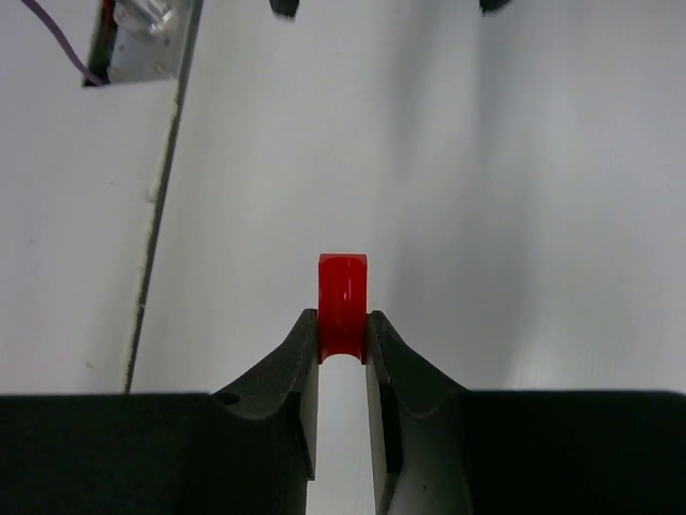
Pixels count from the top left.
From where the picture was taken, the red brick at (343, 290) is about 14 cm away.
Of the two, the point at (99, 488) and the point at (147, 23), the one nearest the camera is the point at (99, 488).
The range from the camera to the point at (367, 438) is 31 cm.
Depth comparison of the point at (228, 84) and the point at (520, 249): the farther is the point at (228, 84).
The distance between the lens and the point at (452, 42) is 34 cm.
